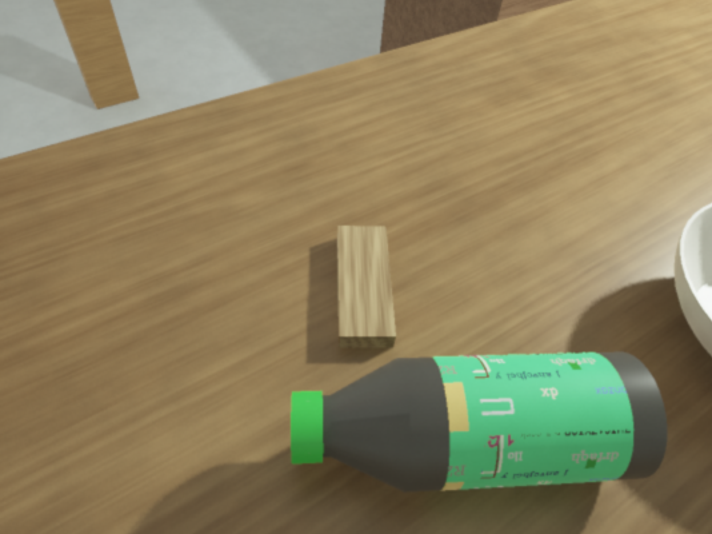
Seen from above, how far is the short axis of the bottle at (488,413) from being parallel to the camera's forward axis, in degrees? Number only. 3
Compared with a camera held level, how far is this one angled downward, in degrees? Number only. 51
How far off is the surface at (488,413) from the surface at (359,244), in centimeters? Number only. 14.1
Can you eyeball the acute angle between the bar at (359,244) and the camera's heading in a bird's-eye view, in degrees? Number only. 6
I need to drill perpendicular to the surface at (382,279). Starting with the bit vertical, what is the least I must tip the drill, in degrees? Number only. 0
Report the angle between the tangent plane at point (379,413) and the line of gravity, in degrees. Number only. 61
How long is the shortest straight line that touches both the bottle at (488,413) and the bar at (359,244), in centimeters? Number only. 2.8
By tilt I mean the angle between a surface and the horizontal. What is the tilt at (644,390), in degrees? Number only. 3
